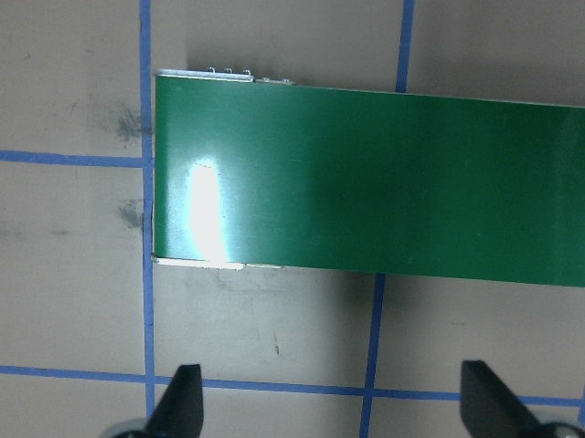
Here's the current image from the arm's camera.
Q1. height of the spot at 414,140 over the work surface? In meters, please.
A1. 0.063

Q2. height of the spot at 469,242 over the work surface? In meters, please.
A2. 0.064

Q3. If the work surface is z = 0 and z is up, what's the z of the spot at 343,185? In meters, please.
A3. 0.063

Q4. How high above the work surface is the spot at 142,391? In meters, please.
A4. 0.000

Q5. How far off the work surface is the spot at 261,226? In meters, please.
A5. 0.065

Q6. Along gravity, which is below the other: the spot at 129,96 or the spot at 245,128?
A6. spot at 129,96

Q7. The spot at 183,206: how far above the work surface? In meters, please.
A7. 0.064

